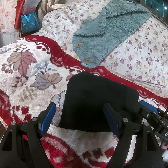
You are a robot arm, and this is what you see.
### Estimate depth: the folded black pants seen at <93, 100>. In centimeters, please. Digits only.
16.8

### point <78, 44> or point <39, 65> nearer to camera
point <39, 65>

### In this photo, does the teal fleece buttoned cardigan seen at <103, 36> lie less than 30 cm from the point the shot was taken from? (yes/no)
No.

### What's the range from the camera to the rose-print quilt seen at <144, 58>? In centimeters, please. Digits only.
38.6

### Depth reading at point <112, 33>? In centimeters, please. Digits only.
39.3

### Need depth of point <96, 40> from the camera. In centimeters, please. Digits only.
41.8

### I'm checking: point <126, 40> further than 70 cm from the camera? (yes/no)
No.

